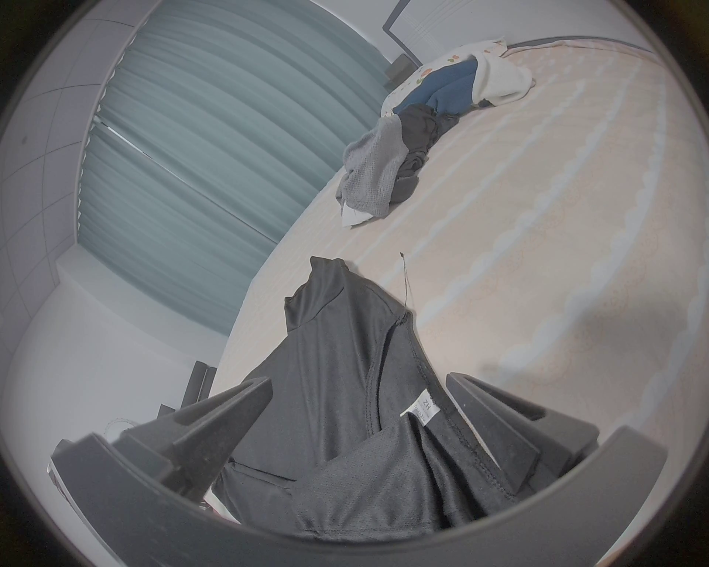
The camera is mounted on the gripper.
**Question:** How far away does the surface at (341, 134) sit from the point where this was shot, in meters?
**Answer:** The depth is 1.172 meters.

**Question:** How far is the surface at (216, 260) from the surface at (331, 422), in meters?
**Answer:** My estimate is 1.987 meters.

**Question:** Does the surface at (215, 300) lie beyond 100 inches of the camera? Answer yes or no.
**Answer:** No.

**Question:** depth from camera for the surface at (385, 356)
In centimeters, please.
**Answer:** It's about 17.4 centimeters away.

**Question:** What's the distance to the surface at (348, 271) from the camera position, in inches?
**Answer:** 10.6 inches.

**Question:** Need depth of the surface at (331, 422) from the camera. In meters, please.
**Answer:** Somewhere near 0.168 meters.

